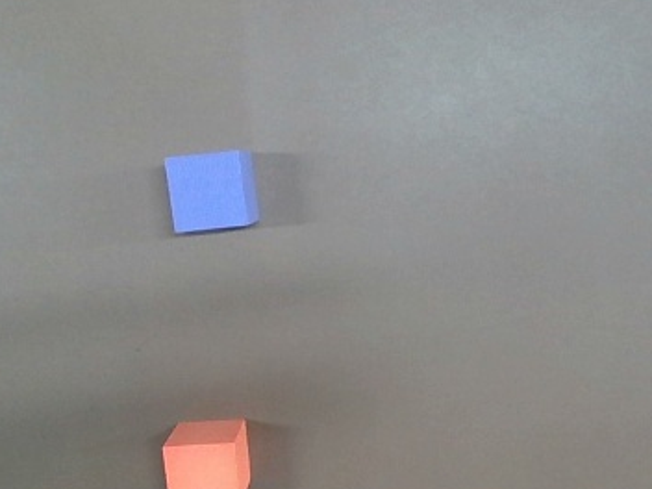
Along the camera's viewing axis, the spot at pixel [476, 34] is 61 cm out.
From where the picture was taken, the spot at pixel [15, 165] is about 65 cm away.
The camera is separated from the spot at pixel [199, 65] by 63 cm.
